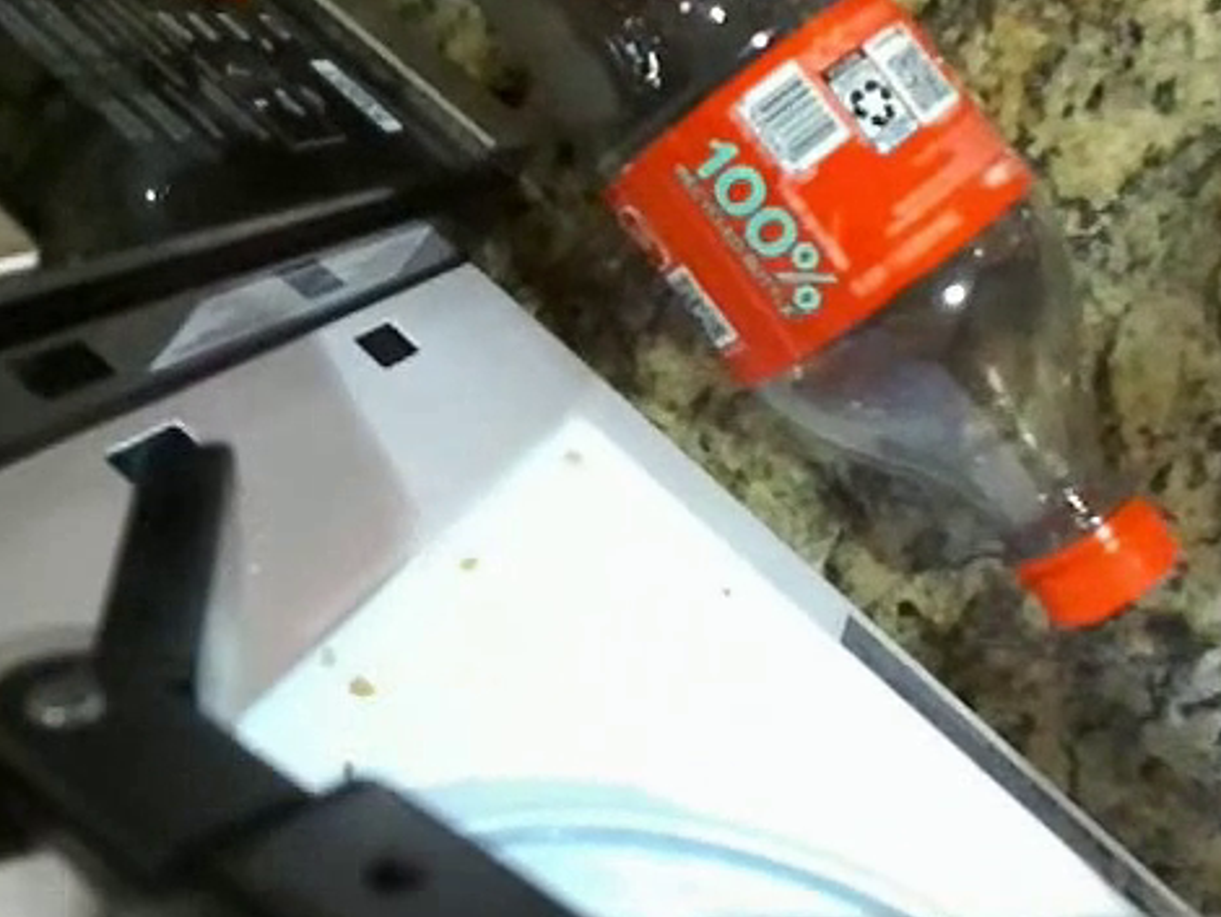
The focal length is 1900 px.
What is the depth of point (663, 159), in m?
0.374
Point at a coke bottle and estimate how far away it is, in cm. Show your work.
Position in the image: (827, 177)
Endpoints: (654, 273), (939, 51)
Size in the image = √((939 - 654)² + (273 - 51)²) = 361 px
True size ≈ 7.1 cm
Depth = focal length × true size / size in the image = 1900 × 7.1 / 361 = 37.4 cm
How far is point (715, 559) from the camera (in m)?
0.394
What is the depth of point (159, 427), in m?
0.266
